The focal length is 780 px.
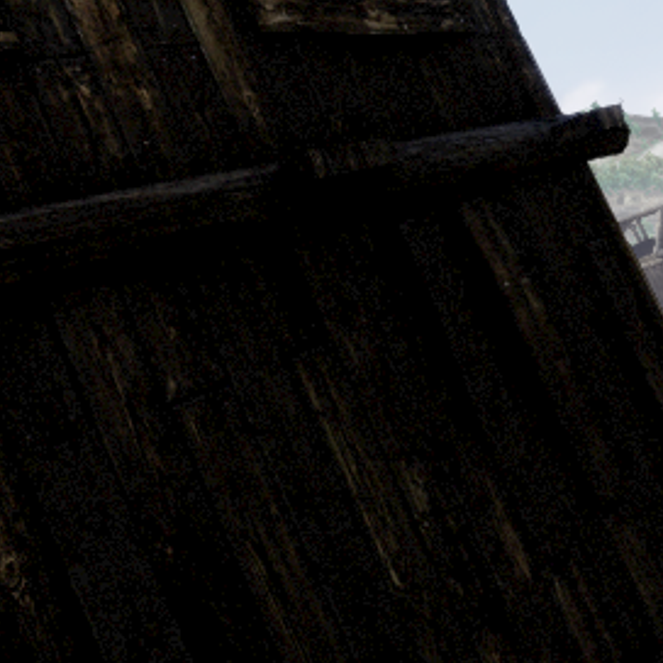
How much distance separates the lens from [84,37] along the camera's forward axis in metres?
3.22

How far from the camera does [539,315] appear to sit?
386 cm

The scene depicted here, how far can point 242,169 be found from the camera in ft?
10.9

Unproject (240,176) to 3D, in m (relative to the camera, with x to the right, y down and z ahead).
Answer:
(-0.35, -0.65, 3.25)

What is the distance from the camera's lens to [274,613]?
2.92 metres

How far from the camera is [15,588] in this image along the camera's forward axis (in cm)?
261

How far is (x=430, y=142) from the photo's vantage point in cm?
380

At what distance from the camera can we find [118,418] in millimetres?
2861

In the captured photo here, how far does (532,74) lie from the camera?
443 cm

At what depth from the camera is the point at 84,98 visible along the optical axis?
316cm
